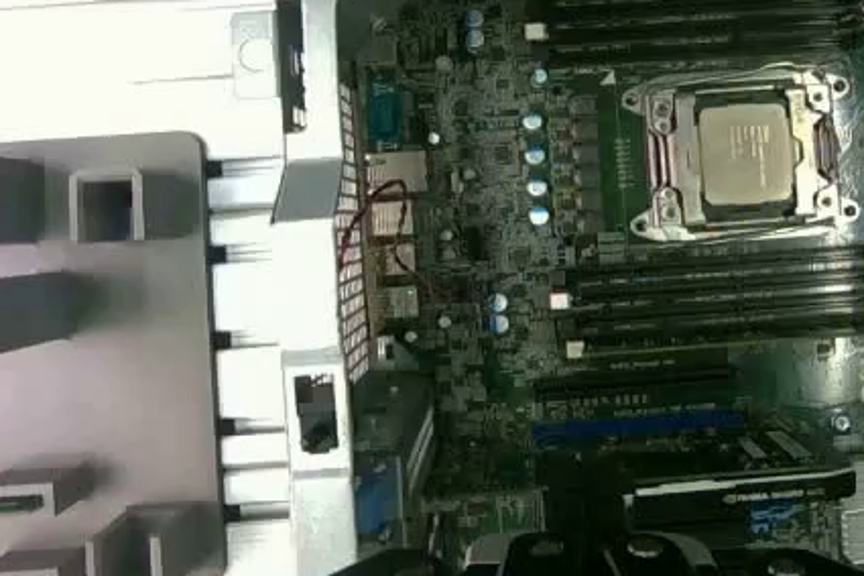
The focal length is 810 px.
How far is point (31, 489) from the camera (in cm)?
33.6
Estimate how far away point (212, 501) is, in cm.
36.2
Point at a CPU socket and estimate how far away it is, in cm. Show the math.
Pixel: (743, 145)
Endpoints: (648, 161), (839, 147)
Apparent span = √((839 - 648)² + (161 - 147)²) = 192 px
True span ≈ 8.5 cm
Depth = focal length × true span / apparent span = 810 × 8.5 / 192 = 35.9 cm
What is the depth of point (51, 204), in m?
0.364
